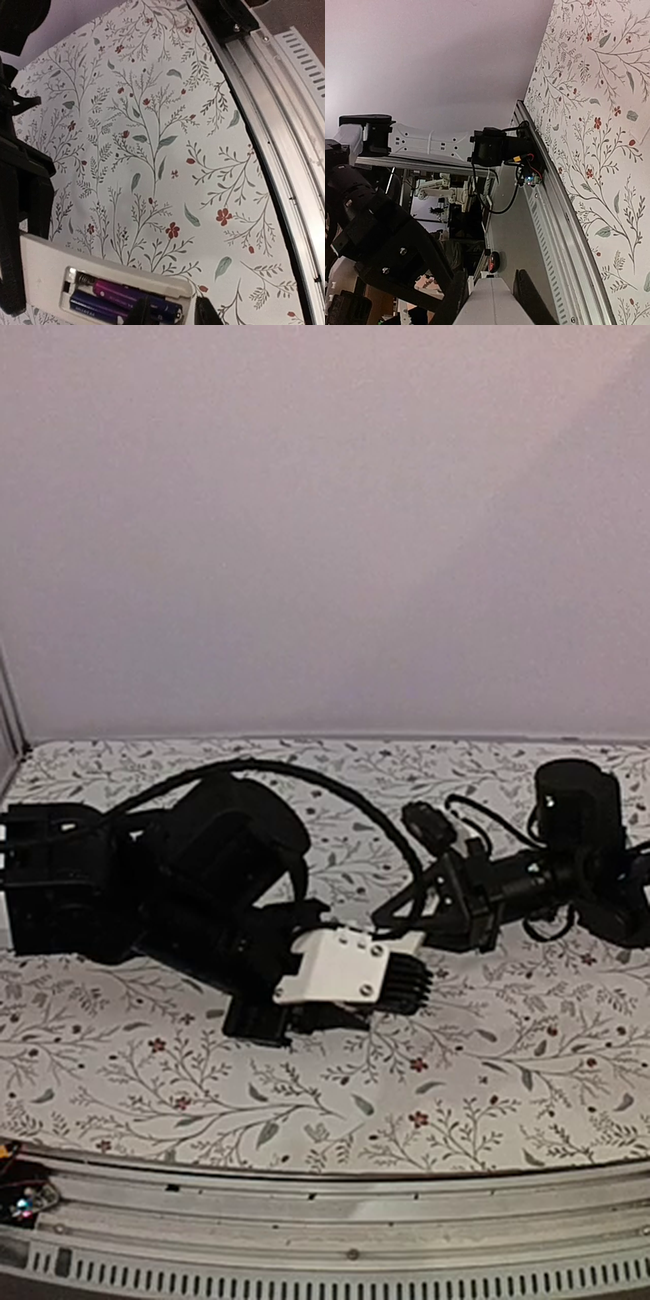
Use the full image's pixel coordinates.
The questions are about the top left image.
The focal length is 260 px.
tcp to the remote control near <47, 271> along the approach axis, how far 21 mm.
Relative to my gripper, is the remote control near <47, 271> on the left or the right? Left.
